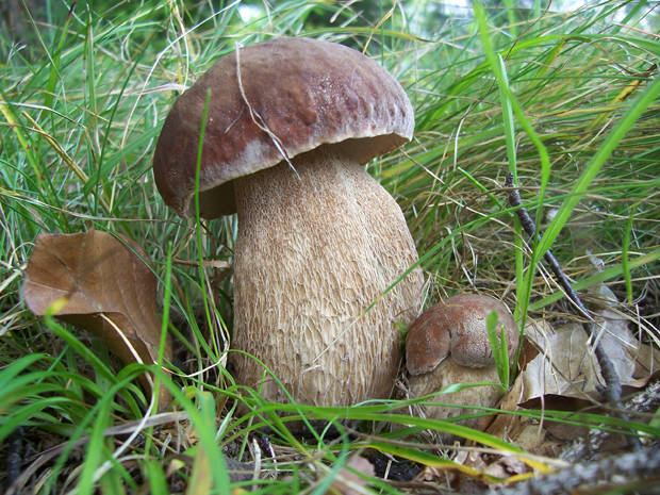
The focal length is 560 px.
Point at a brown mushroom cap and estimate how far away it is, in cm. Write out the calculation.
Position in the image: (277, 117)
Edge pixels: (153, 158), (394, 79)
Size in the image = sqrt((394 - 153)^2 + (158 - 79)^2) = 254 px
Real size: about 10.2 cm
Depth = focal length * real size / size in the image = 560 * 10.2 / 254 = 22.5 cm
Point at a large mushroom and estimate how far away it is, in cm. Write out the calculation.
Position in the image: (303, 211)
Edge pixels: (265, 42), (345, 402)
Size in the image = sqrt((345 - 265)^2 + (402 - 42)^2) = 369 px
Real size: about 16.1 cm
Depth = focal length * real size / size in the image = 560 * 16.1 / 369 = 24.4 cm
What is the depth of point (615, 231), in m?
0.294
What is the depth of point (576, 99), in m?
0.305
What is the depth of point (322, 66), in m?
0.227
